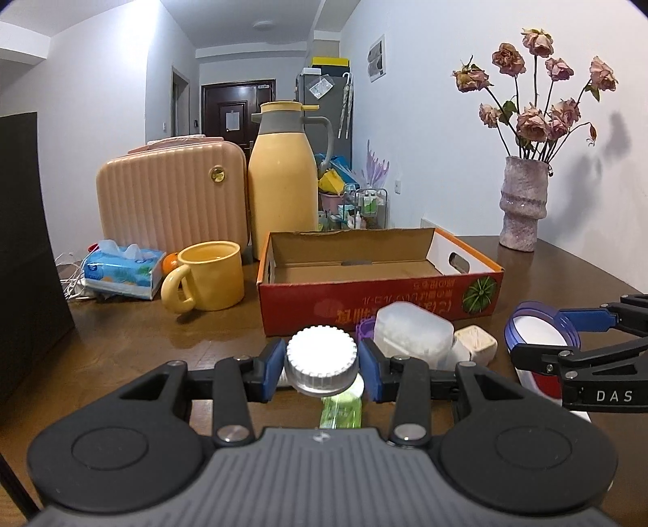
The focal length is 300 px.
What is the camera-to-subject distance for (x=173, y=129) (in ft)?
10.178

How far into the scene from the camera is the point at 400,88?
1680 mm

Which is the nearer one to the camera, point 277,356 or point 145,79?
point 277,356

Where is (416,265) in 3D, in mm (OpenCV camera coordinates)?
(180, -9, 560)

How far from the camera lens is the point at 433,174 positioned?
4.873 ft

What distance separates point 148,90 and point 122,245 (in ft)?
8.214

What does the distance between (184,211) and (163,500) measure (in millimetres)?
539

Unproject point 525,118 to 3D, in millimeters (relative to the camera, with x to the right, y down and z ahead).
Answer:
(393, -296, 435)

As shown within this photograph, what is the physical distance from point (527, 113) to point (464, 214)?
33.90 inches

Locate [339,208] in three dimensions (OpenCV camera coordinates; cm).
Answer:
(14.1, -53.9, 260.1)

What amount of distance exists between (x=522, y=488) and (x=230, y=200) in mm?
548

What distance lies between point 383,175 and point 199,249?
1.969 metres

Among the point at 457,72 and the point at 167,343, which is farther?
the point at 457,72

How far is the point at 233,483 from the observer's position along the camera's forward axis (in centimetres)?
4.3

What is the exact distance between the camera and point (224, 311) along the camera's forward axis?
1.342ft

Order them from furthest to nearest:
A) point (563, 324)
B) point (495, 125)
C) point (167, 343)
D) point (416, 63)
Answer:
point (416, 63)
point (495, 125)
point (167, 343)
point (563, 324)

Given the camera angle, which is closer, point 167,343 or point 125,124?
point 167,343

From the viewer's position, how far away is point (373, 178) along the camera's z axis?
2.401 meters

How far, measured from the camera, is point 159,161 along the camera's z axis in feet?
1.506

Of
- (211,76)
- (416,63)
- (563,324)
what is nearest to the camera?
(563,324)

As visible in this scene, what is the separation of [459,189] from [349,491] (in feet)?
4.724

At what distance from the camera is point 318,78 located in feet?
8.611

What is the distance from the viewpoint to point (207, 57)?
348.2 centimetres
